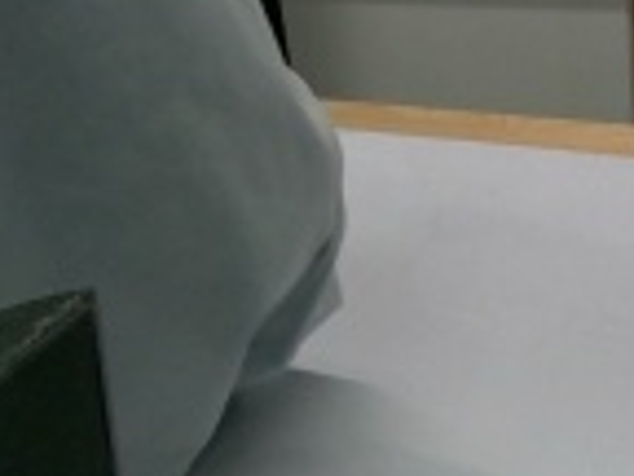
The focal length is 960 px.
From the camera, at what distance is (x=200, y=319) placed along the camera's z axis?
27.8 centimetres

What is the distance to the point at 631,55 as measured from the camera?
1.57 metres

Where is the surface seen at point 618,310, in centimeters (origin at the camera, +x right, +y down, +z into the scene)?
(12.0, 2.9, 36.6)

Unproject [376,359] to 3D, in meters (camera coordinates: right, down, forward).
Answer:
(0.024, 0.047, 0.372)

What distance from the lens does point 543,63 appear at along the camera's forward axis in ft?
5.49

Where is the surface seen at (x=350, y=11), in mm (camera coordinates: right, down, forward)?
(70, -433, 1855)

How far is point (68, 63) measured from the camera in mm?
239

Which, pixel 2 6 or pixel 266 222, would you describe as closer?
pixel 2 6

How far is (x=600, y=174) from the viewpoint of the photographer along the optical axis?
0.48 metres

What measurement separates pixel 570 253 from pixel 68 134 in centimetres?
24.4

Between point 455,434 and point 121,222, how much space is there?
0.13 metres

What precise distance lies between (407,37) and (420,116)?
1188mm

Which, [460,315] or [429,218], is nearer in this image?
[460,315]

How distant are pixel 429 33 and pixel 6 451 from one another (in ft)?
5.78

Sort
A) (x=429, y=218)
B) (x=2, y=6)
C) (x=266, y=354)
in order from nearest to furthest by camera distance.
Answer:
(x=2, y=6) < (x=266, y=354) < (x=429, y=218)

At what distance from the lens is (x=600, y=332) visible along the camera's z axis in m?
0.36

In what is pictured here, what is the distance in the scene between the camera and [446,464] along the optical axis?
306 mm

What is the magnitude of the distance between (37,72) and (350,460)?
157mm

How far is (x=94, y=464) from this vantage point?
90 millimetres

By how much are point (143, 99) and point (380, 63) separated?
1651 mm

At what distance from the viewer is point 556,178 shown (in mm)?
492

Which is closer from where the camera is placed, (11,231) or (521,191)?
(11,231)

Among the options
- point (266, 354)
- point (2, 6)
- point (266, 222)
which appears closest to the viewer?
point (2, 6)
